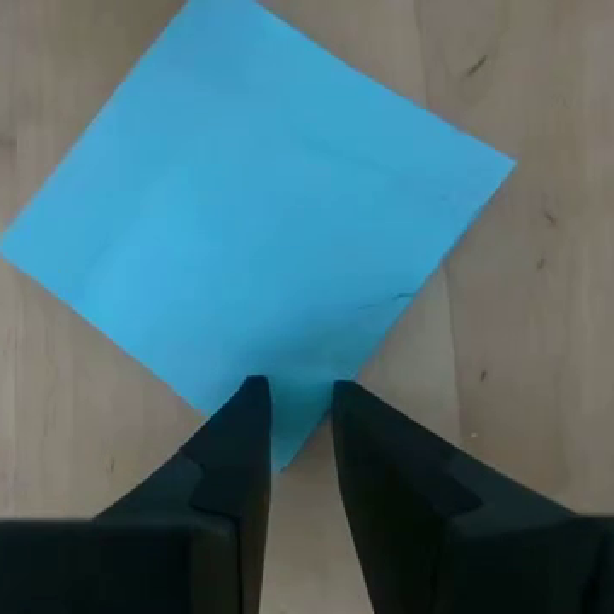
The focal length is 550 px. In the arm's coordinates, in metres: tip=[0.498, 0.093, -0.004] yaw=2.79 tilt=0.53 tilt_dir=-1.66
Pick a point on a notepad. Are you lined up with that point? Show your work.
Notepad: at (254, 207)
Spot straight below the gripper: (303, 408)
Error right in the image ≈ -0.007 m
Error up in the image ≈ 0.038 m
Image right, in the arm's axes = (cos(yaw), sin(yaw)) = (cos(2.79), sin(2.79)) = (-0.939, 0.344)
Image up, in the arm's axes = (-sin(yaw), cos(yaw)) = (-0.344, -0.939)
Move = error right × image right + error up × image up = -0.007 × (-0.939, 0.344) + 0.038 × (-0.344, -0.939) = (-0.006, -0.038) m
Target = tip + move = (0.498, 0.093) + (-0.006, -0.038) = (0.492, 0.055) m
Distance to move = √((-0.006)² + (-0.038)²) = 0.038 m
Lined up (within 0.02 m)? 0.038 ≥ 0.02, so no
